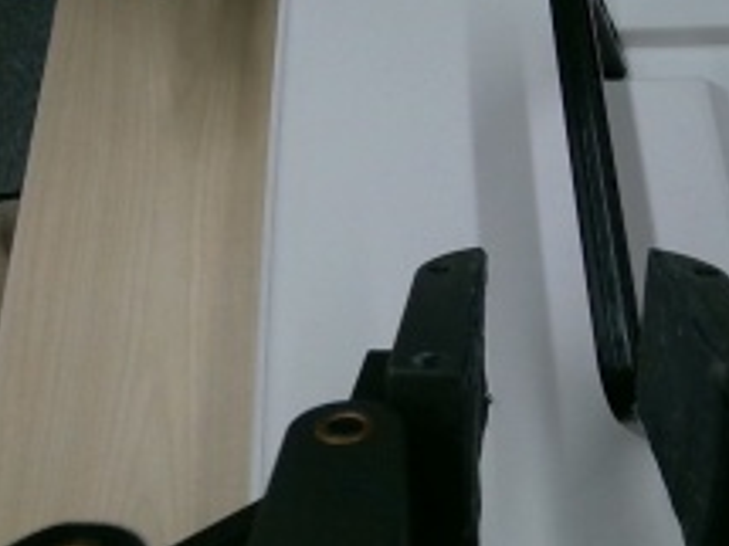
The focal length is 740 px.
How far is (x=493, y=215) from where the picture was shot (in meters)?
0.173

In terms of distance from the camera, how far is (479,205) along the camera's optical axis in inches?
6.87

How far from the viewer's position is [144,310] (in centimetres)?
33.6

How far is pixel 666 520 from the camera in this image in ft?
0.462

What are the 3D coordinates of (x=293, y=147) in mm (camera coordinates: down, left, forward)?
(-32, 17, 190)

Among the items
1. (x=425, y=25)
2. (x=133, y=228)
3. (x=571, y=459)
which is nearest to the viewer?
(x=571, y=459)

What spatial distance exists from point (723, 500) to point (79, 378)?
0.982 feet

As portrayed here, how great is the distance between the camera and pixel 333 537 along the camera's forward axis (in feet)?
0.189

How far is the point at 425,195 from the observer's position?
0.178m

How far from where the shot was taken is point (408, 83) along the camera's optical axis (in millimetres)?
192

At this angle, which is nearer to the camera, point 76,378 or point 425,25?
point 425,25

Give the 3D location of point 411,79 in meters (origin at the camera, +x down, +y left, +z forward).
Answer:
(-0.050, -0.013, 0.192)

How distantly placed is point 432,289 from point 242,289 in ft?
0.816

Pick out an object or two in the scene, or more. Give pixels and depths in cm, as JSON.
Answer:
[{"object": "lid", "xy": [384, 103], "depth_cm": 19.0}, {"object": "handle", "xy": [588, 103], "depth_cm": 16.2}]

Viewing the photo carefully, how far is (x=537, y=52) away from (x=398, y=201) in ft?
0.185

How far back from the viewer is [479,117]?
0.604 ft

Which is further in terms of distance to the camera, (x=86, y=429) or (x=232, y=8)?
(x=232, y=8)

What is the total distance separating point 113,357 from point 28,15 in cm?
112.3
